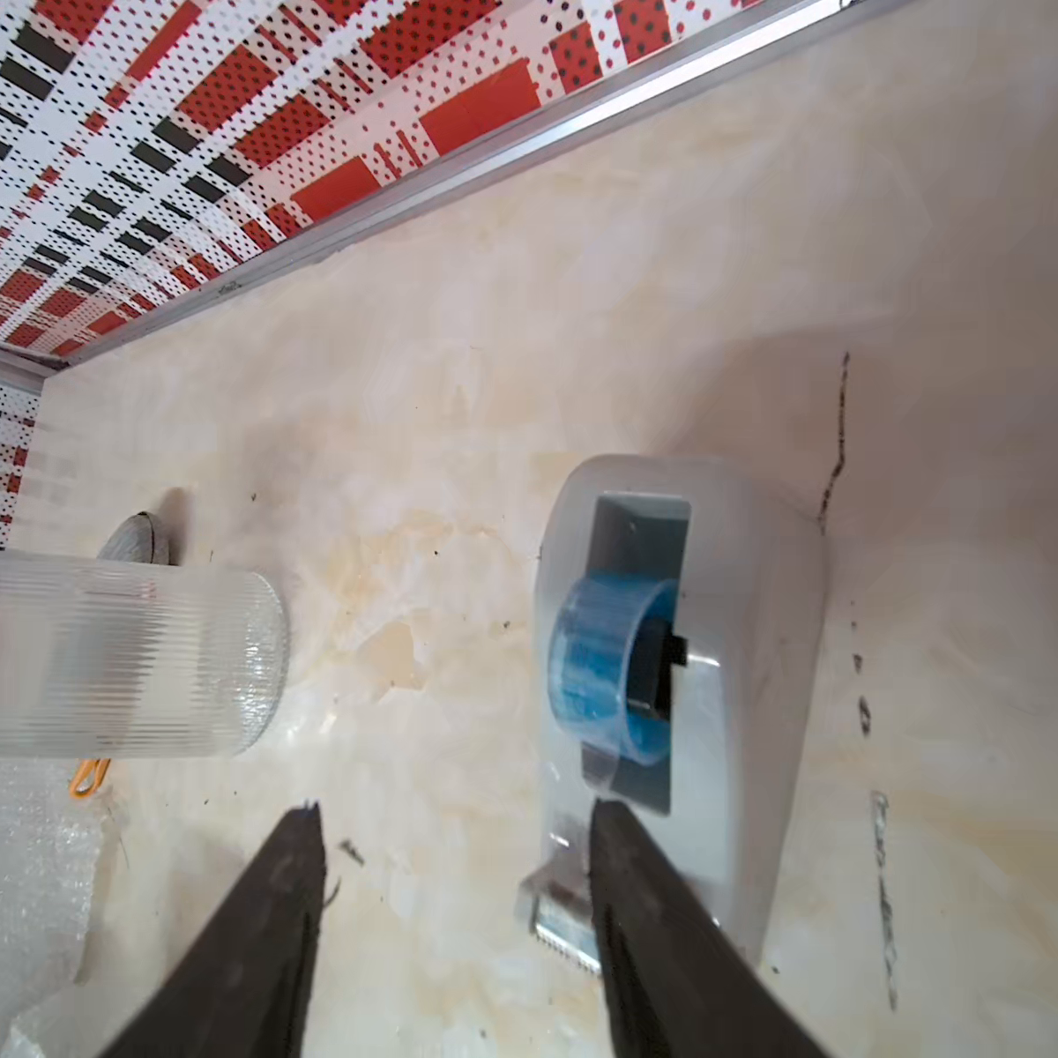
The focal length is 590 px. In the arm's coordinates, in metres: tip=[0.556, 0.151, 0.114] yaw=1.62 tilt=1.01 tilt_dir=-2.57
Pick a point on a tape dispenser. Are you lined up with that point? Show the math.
Tape dispenser: at (748, 640)
Where the gripper would land if lowered straight down: (667, 815)
Gap right in the picture ≈ 0.038 m
Gap up in the picture ≈ 0.036 m
Picture right, in the arm's axes = (cos(yaw), sin(yaw)) = (cos(1.62), sin(1.62)) = (-0.049, 0.999)
Picture up, in the arm's axes = (-sin(yaw), cos(yaw)) = (-0.999, -0.049)
Move = gap right · picture right + gap up · picture up = 0.038 · (-0.049, 0.999) + 0.036 · (-0.999, -0.049) = (-0.038, 0.036) m
Target = tip + move = (0.556, 0.151) + (-0.038, 0.036) = (0.518, 0.187) m
Distance to move = √((-0.038)² + 0.036²) = 0.052 m
Lined up (within 0.02 m)? 0.052 ≥ 0.02, so no
